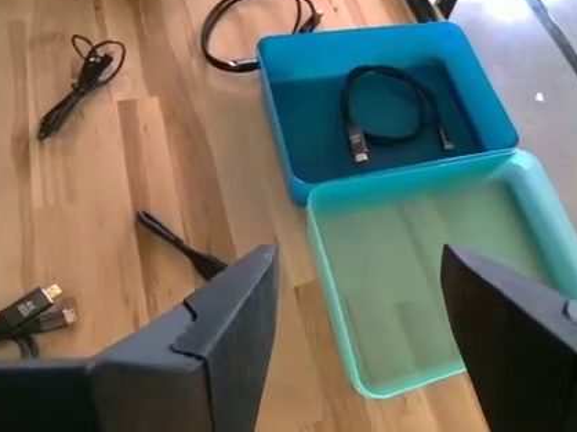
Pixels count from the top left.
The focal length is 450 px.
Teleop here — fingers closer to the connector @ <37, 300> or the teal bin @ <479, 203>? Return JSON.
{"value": "connector"}

